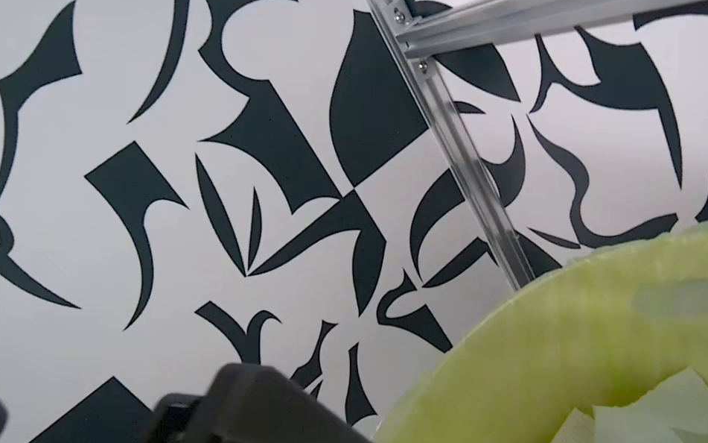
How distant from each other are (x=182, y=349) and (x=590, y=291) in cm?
47.9

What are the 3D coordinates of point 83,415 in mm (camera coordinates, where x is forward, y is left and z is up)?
(592, 273, -189)

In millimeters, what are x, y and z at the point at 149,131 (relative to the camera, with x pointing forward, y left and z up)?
(561, 198, 85)

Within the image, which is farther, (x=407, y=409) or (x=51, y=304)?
(x=51, y=304)

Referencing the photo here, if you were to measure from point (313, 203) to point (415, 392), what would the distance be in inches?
15.00

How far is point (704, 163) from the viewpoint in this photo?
337mm

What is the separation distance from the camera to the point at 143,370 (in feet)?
1.978

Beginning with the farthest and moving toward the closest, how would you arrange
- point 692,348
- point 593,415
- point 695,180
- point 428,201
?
1. point 428,201
2. point 695,180
3. point 593,415
4. point 692,348

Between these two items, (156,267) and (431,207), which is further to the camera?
(431,207)

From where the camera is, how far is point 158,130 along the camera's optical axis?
1.848 feet

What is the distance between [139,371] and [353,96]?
369mm

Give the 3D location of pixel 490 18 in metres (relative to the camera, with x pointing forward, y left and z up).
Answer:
(0.422, -0.119, 0.165)

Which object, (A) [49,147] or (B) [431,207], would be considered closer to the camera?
(A) [49,147]

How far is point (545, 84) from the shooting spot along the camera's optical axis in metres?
0.447

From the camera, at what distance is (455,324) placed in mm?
721

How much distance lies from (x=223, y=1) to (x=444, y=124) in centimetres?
27.4

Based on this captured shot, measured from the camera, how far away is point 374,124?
62.8 cm

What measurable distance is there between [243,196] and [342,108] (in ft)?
0.483

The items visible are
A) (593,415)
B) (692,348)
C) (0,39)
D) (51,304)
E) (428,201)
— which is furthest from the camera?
(428,201)

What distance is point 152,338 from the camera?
1.965 feet

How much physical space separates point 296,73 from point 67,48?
20.6 cm

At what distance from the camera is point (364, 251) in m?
0.655

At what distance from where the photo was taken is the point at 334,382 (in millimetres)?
674
